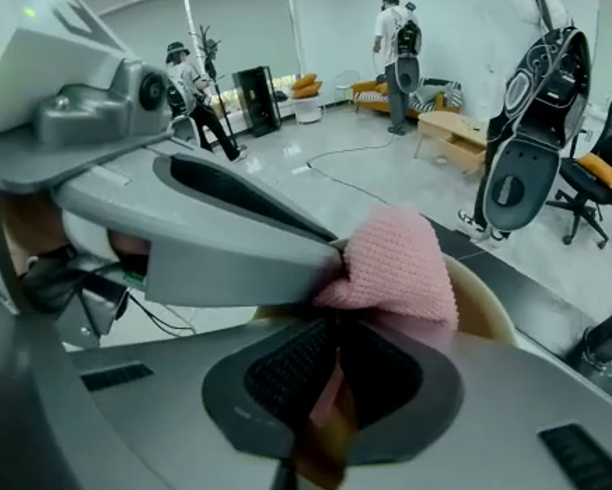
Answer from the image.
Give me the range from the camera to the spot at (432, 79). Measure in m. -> 2.021
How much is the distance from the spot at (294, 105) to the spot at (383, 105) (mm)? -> 1409
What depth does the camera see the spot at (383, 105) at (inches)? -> 100.0
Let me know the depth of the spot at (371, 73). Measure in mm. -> 3032
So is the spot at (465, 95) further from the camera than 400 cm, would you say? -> No.
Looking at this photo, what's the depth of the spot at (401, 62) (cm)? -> 168.3
